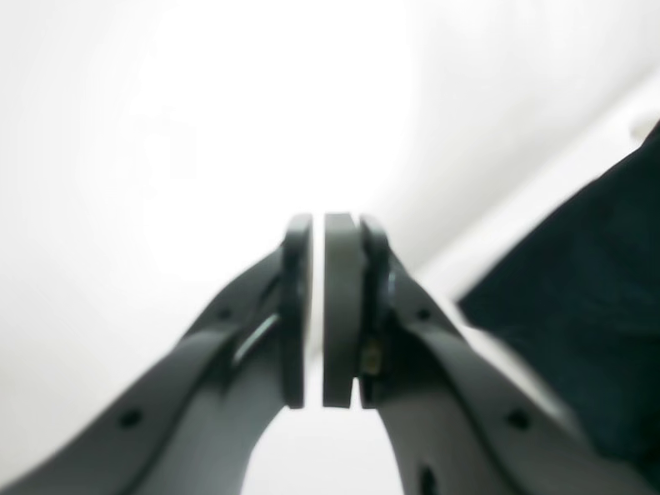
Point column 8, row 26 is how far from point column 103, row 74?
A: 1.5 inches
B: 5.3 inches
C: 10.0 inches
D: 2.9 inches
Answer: D
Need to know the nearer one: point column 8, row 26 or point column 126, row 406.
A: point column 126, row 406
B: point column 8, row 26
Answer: A
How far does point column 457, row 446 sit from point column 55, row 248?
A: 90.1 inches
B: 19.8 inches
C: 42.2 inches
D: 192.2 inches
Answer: B
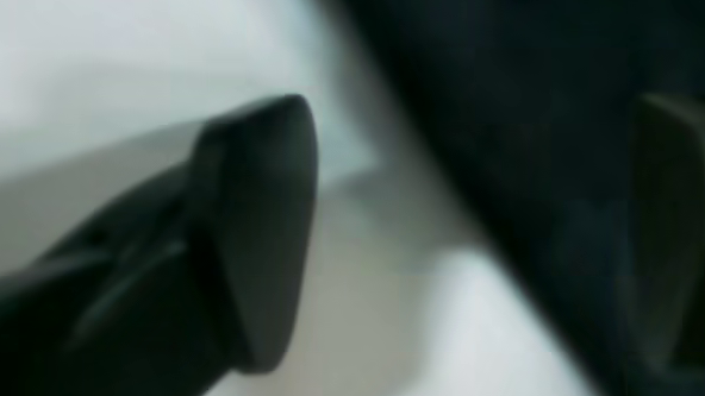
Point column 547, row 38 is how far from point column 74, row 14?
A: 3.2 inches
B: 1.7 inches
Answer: A
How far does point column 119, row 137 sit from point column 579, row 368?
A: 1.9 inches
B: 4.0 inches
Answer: B
